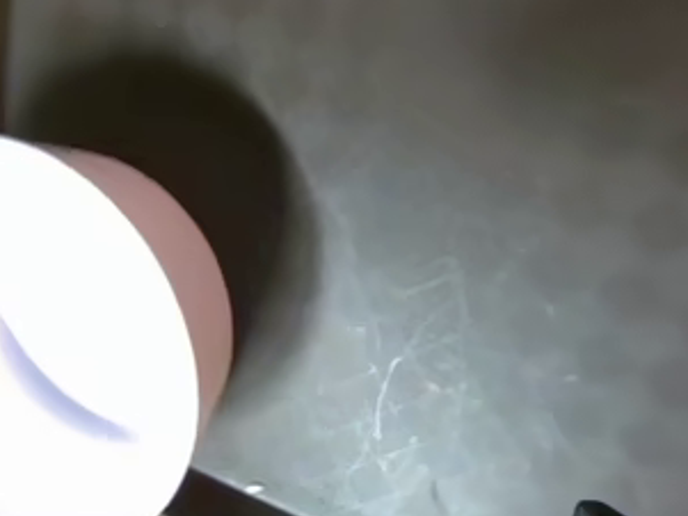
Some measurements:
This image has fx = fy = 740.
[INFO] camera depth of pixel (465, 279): 196mm.
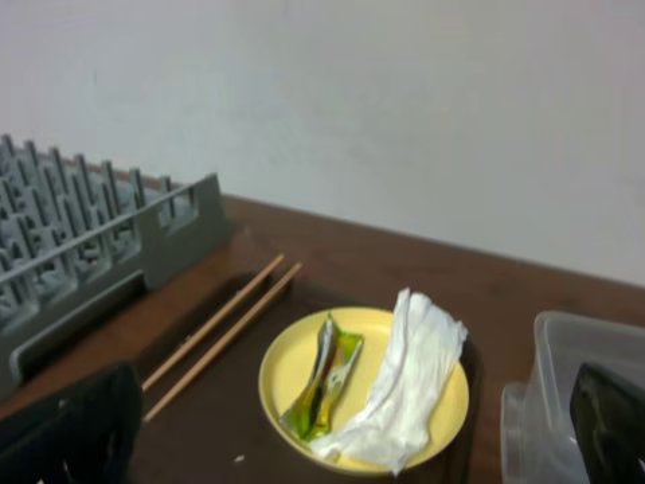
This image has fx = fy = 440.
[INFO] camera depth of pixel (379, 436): 334mm.
